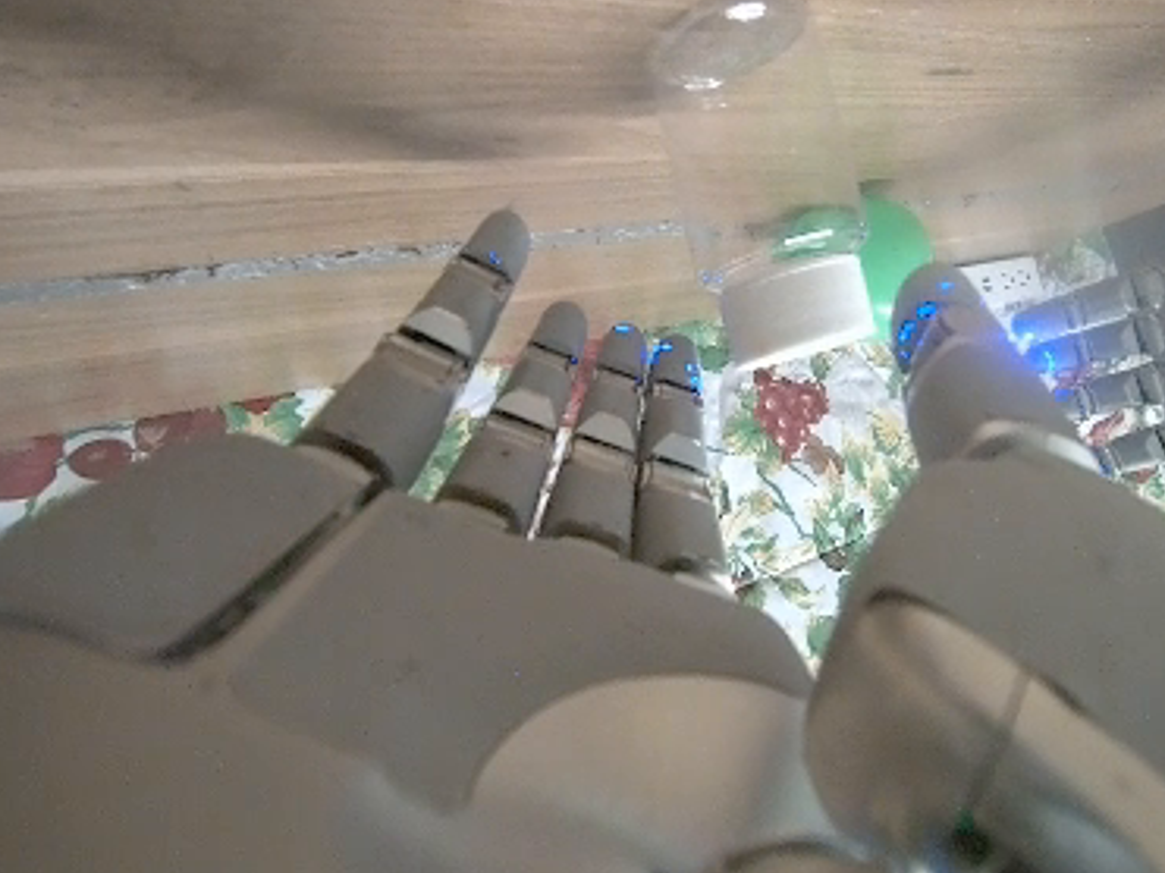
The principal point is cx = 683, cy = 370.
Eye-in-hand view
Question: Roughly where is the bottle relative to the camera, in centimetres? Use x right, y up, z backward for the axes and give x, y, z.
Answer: (2.0, 4.1, -16.5)

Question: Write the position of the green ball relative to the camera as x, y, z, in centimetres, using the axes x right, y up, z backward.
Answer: (10.3, 5.7, -33.5)

